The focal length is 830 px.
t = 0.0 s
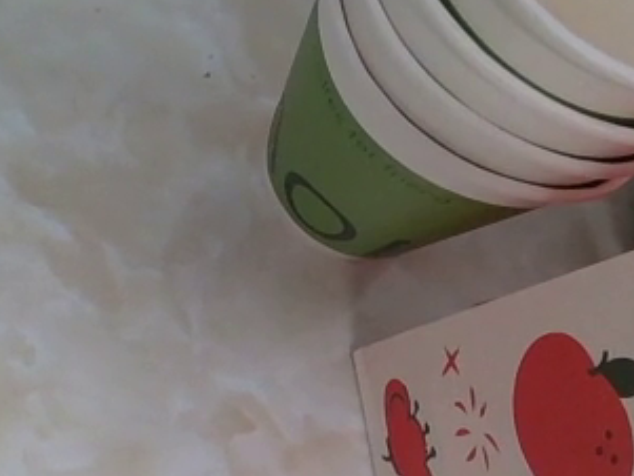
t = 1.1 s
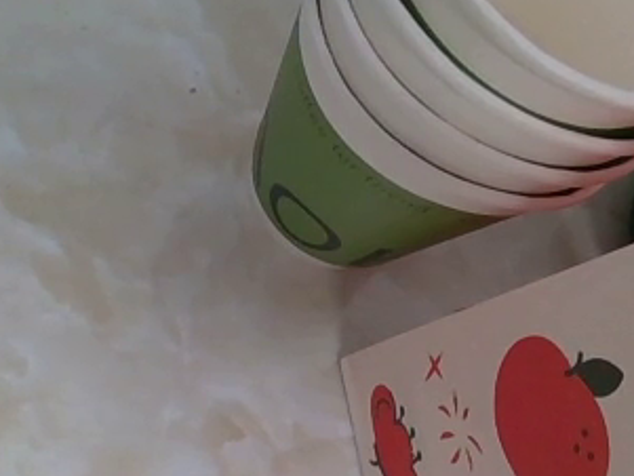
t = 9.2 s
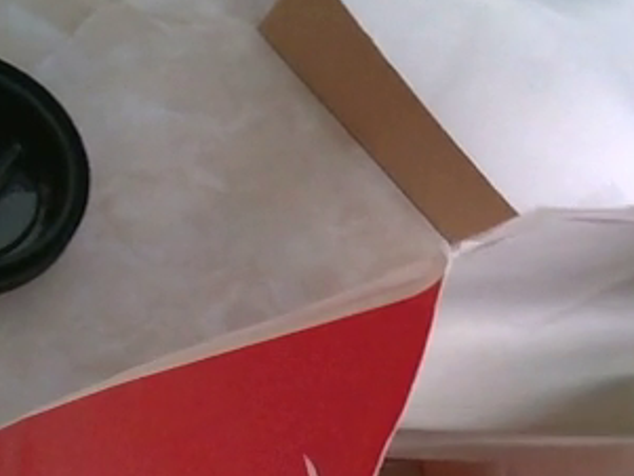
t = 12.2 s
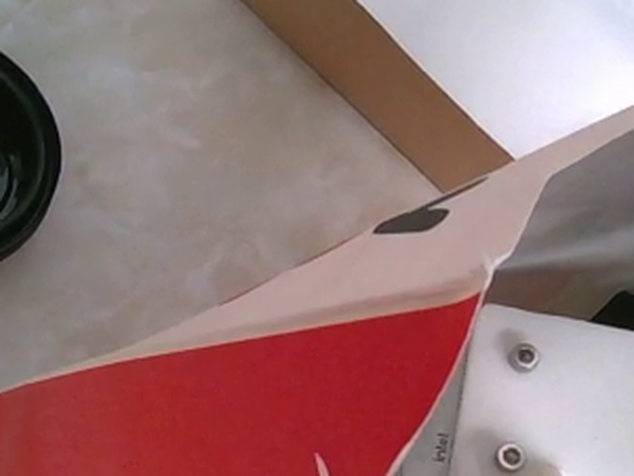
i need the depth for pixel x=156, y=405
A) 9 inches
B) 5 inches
B) 5 inches
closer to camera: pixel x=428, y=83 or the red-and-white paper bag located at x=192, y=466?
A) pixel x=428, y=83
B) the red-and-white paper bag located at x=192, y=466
B) the red-and-white paper bag located at x=192, y=466
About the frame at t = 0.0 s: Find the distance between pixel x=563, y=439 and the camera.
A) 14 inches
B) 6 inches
B) 6 inches
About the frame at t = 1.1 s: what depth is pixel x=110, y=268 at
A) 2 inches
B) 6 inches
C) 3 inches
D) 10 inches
D) 10 inches
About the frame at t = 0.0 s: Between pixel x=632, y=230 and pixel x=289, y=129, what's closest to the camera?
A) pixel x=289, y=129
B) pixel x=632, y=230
A) pixel x=289, y=129
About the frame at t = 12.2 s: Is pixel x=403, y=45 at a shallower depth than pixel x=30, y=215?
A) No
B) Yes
A) No
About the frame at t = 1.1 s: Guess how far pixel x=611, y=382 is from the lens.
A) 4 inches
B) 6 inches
B) 6 inches
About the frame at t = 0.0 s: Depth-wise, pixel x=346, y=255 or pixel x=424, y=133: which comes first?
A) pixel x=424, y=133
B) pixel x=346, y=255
A) pixel x=424, y=133
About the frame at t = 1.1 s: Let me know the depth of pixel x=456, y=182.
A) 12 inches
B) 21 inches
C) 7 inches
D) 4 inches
C) 7 inches
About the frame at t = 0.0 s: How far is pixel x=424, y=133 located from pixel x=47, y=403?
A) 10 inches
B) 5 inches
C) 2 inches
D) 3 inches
B) 5 inches
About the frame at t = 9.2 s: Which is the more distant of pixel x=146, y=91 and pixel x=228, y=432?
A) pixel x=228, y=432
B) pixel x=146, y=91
B) pixel x=146, y=91
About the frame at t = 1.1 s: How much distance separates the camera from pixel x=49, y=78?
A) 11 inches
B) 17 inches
A) 11 inches
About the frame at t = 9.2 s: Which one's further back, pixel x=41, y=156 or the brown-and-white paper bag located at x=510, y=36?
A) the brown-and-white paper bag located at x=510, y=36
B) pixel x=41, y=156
A) the brown-and-white paper bag located at x=510, y=36
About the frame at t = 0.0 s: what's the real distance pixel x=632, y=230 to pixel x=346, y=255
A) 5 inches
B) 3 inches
A) 5 inches
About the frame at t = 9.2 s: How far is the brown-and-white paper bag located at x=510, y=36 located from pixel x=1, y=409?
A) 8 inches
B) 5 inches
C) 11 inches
C) 11 inches
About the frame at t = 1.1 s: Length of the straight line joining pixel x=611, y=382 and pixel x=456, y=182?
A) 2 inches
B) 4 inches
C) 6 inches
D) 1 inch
A) 2 inches
